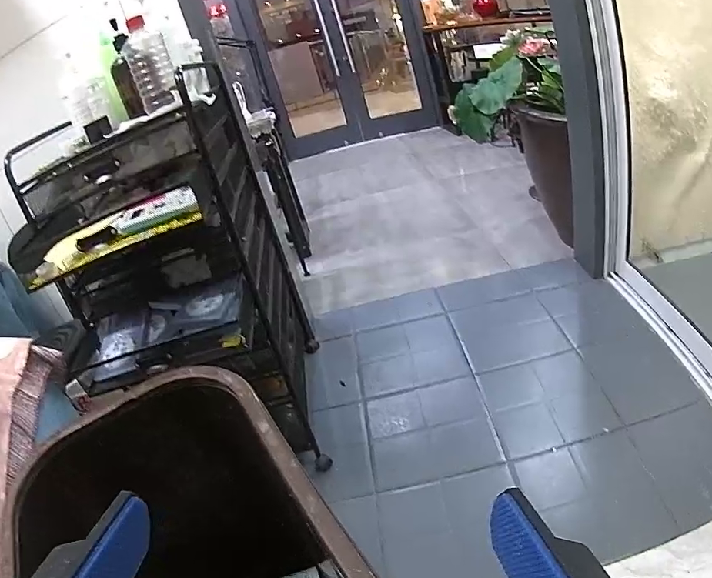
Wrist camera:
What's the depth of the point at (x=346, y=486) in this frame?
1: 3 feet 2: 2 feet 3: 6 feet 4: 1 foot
1

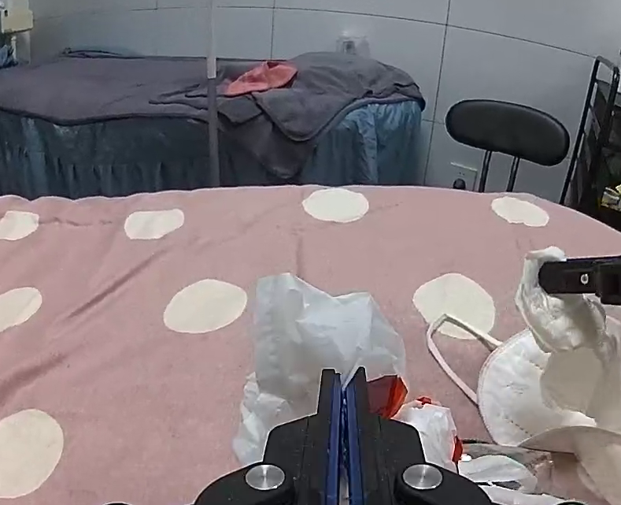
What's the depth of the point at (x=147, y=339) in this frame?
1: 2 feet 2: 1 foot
2

